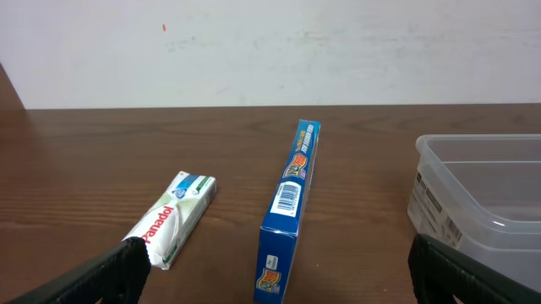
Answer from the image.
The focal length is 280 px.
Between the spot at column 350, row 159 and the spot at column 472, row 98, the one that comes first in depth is the spot at column 350, row 159.
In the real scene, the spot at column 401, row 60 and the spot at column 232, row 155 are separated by 0.392m, point to point.
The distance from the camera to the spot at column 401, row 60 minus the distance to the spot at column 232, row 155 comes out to 0.109m.
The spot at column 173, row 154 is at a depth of 0.450m.
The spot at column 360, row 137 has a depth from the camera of 0.489m.
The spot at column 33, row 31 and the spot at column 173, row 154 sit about 0.375m from each other.
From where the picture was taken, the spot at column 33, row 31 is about 0.512m away.
